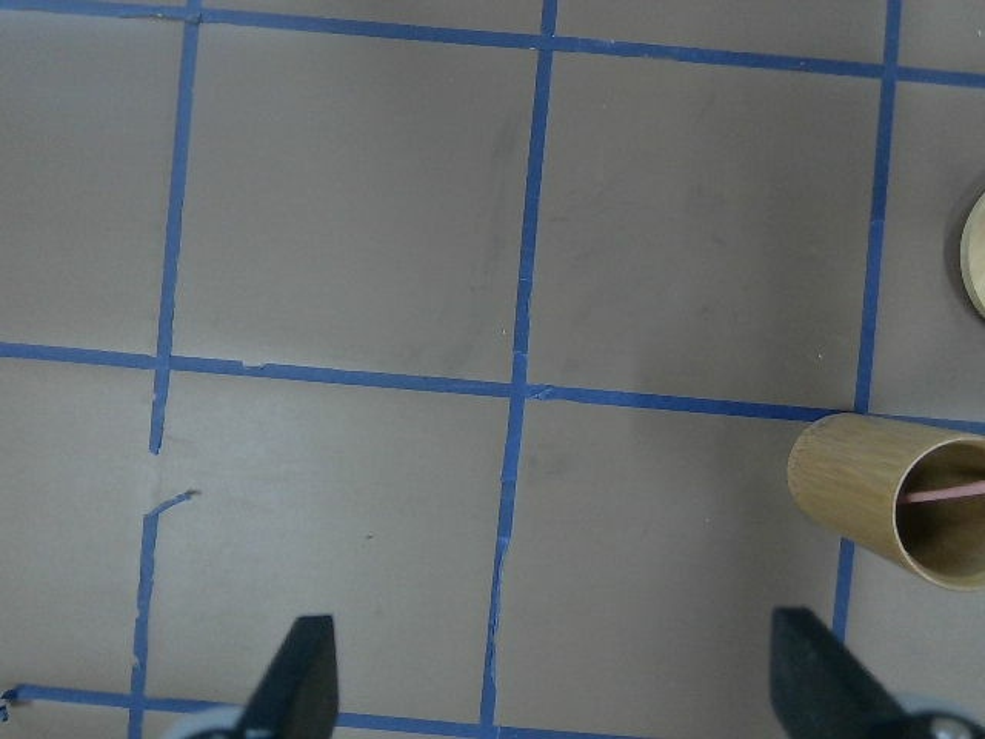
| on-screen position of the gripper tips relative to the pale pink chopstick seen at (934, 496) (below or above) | below |
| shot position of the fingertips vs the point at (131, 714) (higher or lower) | higher |
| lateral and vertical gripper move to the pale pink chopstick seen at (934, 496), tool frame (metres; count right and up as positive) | [0.241, -0.043] |
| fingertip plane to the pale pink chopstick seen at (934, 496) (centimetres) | 25.0 |
